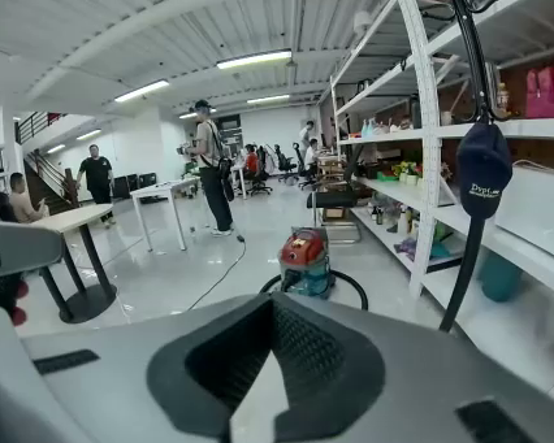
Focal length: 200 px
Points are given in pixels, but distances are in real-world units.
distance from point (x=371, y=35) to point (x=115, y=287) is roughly 122.9 inches
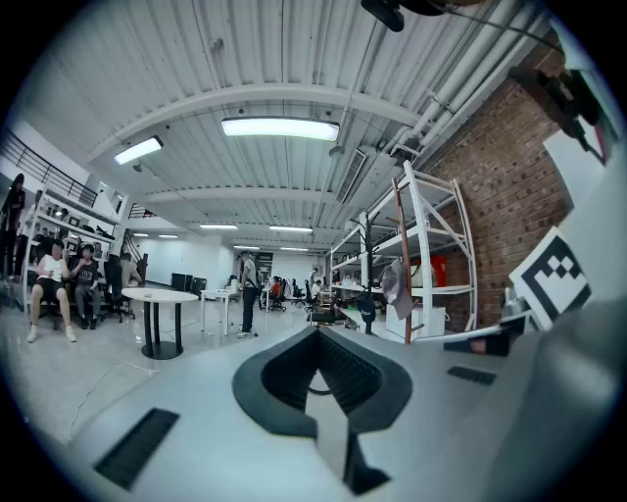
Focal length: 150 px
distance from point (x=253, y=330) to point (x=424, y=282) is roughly 123.2 inches
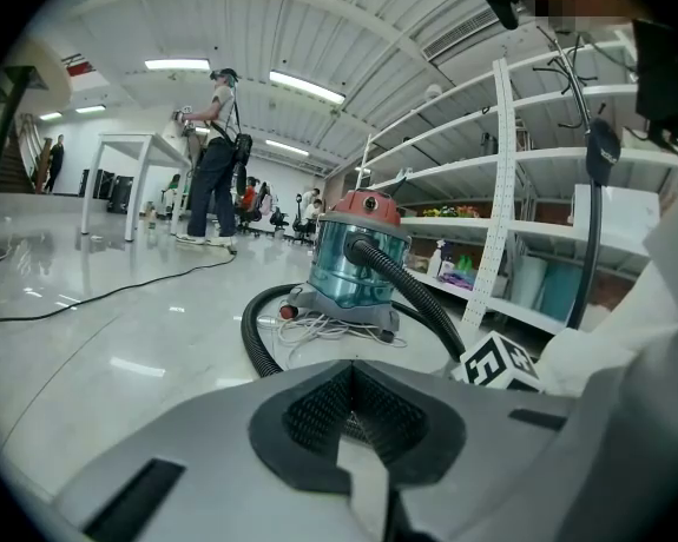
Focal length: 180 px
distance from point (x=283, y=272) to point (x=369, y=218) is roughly 31.5 inches
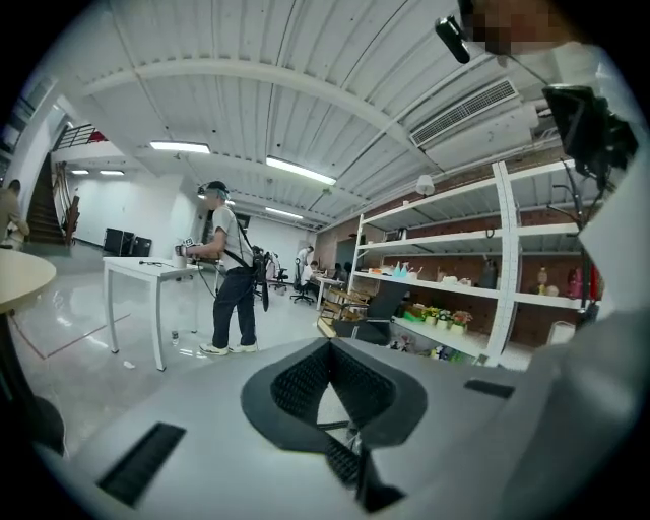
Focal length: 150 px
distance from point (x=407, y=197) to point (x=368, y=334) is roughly 99.9 inches
